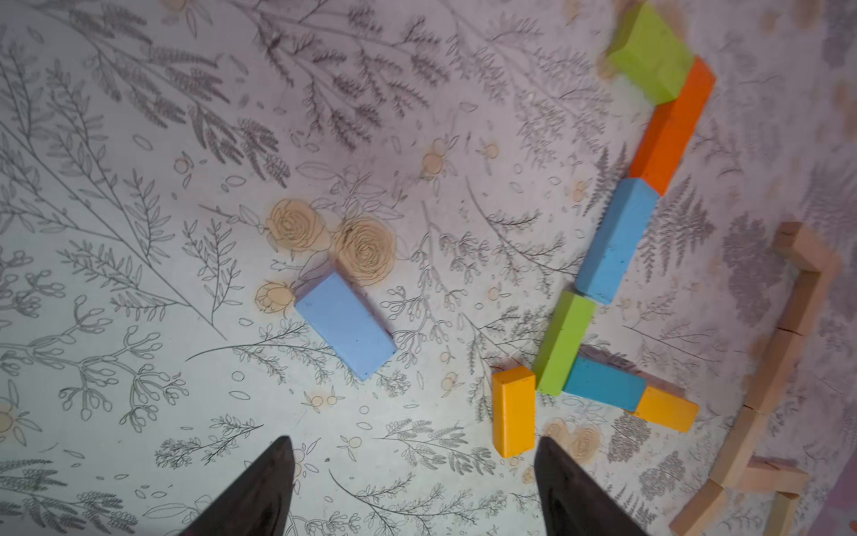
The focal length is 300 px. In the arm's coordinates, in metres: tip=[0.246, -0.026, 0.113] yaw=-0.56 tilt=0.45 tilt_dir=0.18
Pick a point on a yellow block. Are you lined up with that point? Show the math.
Yellow block: at (513, 384)
Going straight down, the gripper lands at: (368, 345)
Gap right in the image ≈ 0.103 m
Gap up in the image ≈ -0.043 m
Image right, in the arm's axes = (cos(yaw), sin(yaw)) = (cos(-0.56), sin(-0.56)) = (0.847, -0.531)
Image up, in the arm's axes = (-sin(yaw), cos(yaw)) = (0.531, 0.847)
Move = gap right * image right + gap up * image up = 0.103 * (0.847, -0.531) + (-0.043) * (0.531, 0.847) = (0.064, -0.091) m
Goal = tip + move = (0.246, -0.026) + (0.064, -0.091) = (0.310, -0.117) m
Length of the move = sqrt(0.064^2 + (-0.091)^2) = 0.111 m
Lined up (within 0.02 m)? 0.111 >= 0.02, so no
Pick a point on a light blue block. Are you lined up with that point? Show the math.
Light blue block: at (596, 382)
Going straight down, the gripper lands at: (368, 345)
Gap right in the image ≈ 0.185 m
Gap up in the image ≈ -0.055 m
Image right, in the arm's axes = (cos(yaw), sin(yaw)) = (cos(-0.56), sin(-0.56)) = (0.847, -0.531)
Image up, in the arm's axes = (-sin(yaw), cos(yaw)) = (0.531, 0.847)
Move = gap right * image right + gap up * image up = 0.185 * (0.847, -0.531) + (-0.055) * (0.531, 0.847) = (0.127, -0.145) m
Goal = tip + move = (0.246, -0.026) + (0.127, -0.145) = (0.373, -0.171) m
Length of the move = sqrt(0.127^2 + (-0.145)^2) = 0.193 m
Lined up (within 0.02 m)? 0.193 >= 0.02, so no
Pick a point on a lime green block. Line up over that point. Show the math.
Lime green block: at (576, 309)
Going straight down, the gripper lands at: (368, 345)
Gap right in the image ≈ 0.158 m
Gap up in the image ≈ 0.004 m
Image right, in the arm's axes = (cos(yaw), sin(yaw)) = (cos(-0.56), sin(-0.56)) = (0.847, -0.531)
Image up, in the arm's axes = (-sin(yaw), cos(yaw)) = (0.531, 0.847)
Move = gap right * image right + gap up * image up = 0.158 * (0.847, -0.531) + 0.004 * (0.531, 0.847) = (0.136, -0.081) m
Goal = tip + move = (0.246, -0.026) + (0.136, -0.081) = (0.382, -0.107) m
Length of the move = sqrt(0.136^2 + (-0.081)^2) = 0.158 m
Lined up before the move (within 0.02 m)? 0.158 >= 0.02, so no
